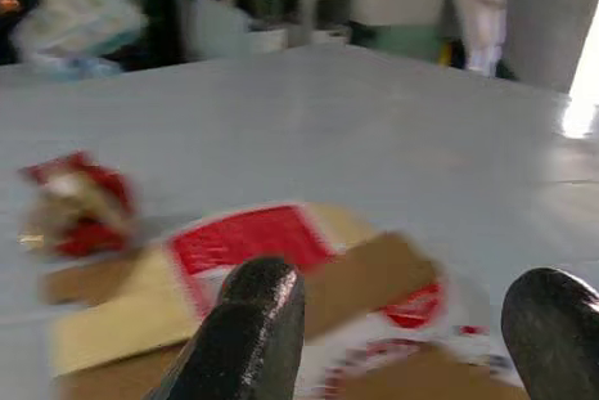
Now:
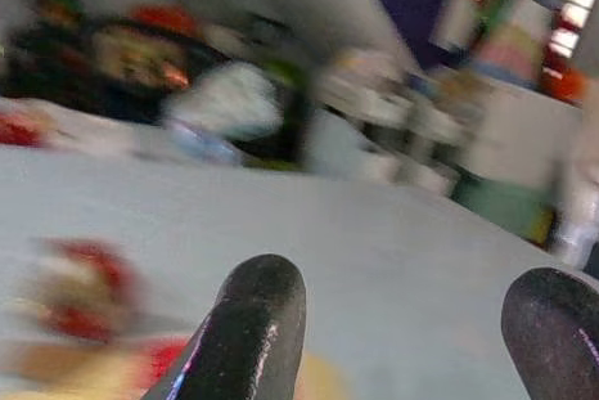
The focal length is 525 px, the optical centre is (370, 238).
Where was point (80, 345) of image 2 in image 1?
[105, 258]
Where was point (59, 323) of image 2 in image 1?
[77, 244]
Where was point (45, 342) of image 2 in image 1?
[74, 266]
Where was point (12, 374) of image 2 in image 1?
[62, 301]
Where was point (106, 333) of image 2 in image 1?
[124, 240]
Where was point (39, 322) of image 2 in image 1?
[52, 252]
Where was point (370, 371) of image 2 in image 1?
[373, 207]
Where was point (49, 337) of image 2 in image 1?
[71, 262]
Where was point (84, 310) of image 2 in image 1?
[94, 226]
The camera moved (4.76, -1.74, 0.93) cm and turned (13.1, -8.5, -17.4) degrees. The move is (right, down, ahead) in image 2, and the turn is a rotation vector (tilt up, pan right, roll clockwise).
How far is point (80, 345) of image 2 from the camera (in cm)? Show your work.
In image 1: (105, 258)
Lens distortion: small
Without the rotation = (105, 258) rotated by (-13.1, 8.5, 17.4) degrees = (180, 308)
Shift in x = 180 - 80 = 100 px
Pixels from centre = 180 - 370 = -190 px
Depth = (focal length × move right - pixels from centre × move ahead) / shift = (525 × 4.76 - (-190) × 0.93) / 100 = (2499 - (-176.7)) / 100 = 2675.7 / 100 = 26.8 cm
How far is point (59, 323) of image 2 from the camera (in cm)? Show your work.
In image 1: (77, 244)
Lens distortion: small
Without the rotation = (77, 244) rotated by (-13.1, 8.5, 17.4) degrees = (162, 287)
Shift in x = 162 - 59 = 103 px
Pixels from centre = 162 - 370 = -208 px
Depth = (focal length × move right - pixels from centre × move ahead) / shift = (525 × 4.76 - (-208) × 0.93) / 103 = (2499 - (-193.44)) / 103 = 2692.44 / 103 = 26.1 cm
